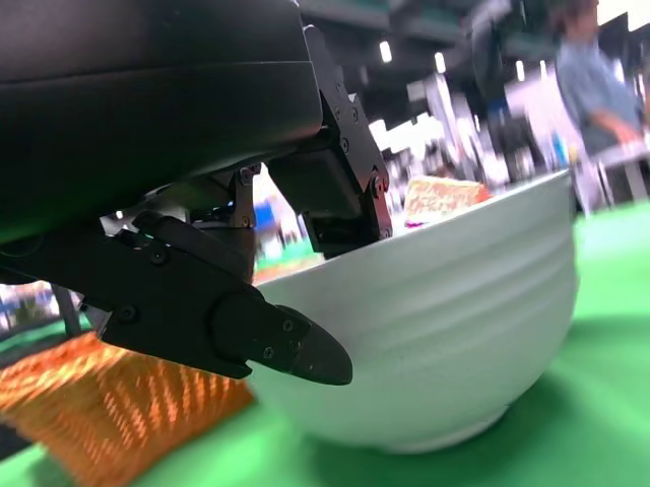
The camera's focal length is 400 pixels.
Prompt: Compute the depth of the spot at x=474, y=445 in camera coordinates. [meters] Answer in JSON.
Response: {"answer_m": 0.176}

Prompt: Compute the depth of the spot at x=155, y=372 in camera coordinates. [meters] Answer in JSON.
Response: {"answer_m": 0.260}

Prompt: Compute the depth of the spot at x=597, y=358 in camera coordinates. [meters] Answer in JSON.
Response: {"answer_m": 0.211}

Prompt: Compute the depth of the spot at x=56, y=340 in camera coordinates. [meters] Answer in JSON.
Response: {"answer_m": 0.741}

